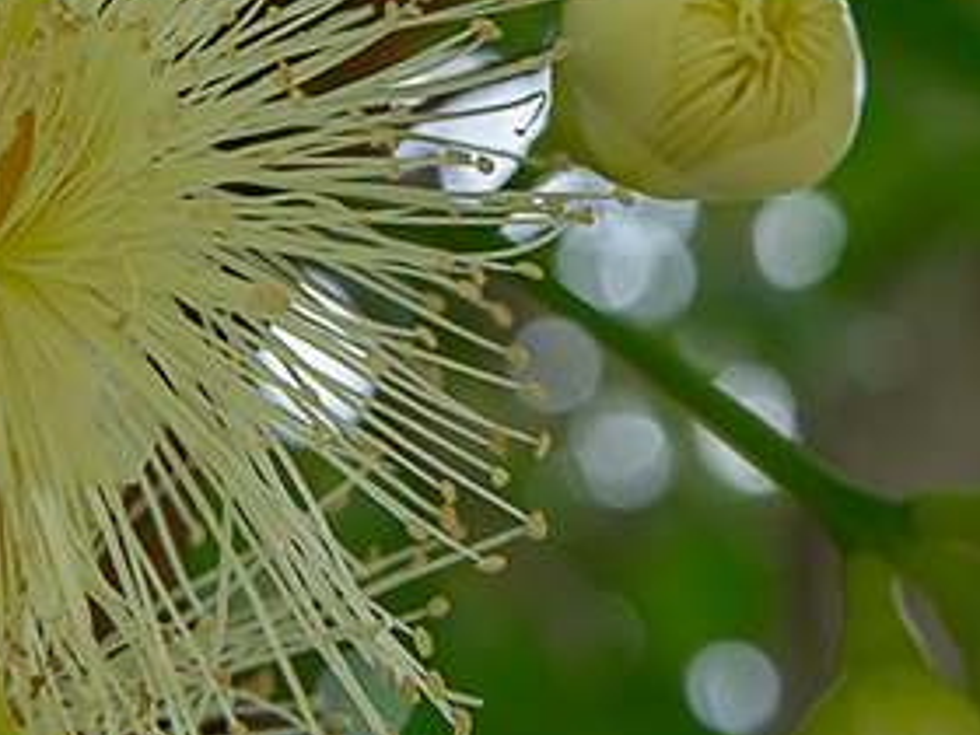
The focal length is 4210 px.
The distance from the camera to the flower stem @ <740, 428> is 25.3 centimeters.
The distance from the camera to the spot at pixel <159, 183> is 24.3 centimeters.
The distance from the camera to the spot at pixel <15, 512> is 23.4 centimeters.
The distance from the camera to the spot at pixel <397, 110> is 24.2 centimeters.
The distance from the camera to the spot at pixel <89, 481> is 24.2 centimeters.
